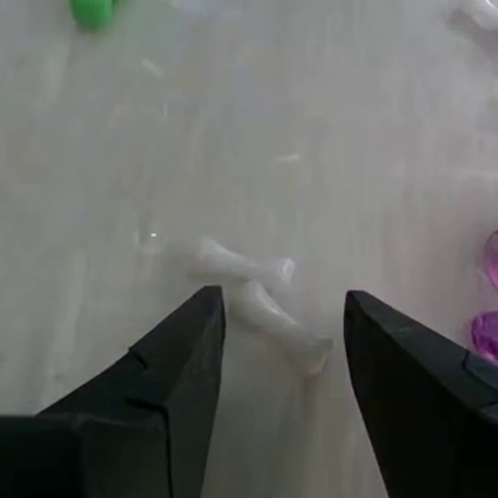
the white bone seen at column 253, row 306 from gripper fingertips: 0.010 meters
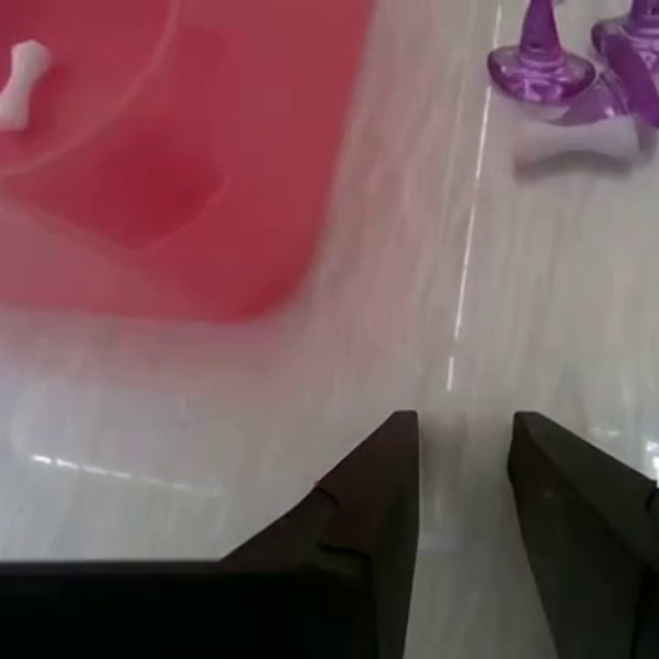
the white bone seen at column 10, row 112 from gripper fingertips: 0.122 meters
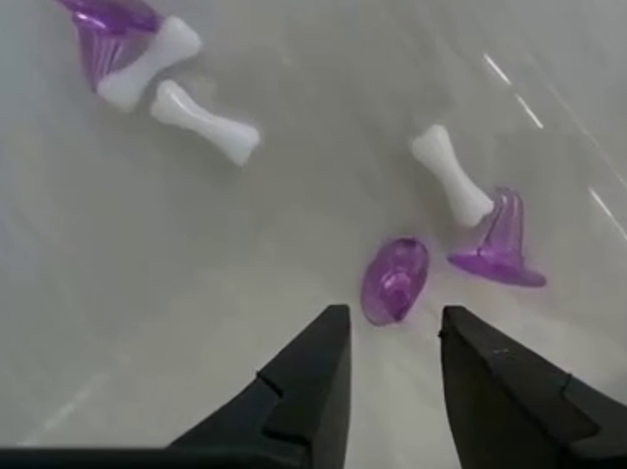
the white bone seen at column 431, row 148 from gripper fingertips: 0.046 meters
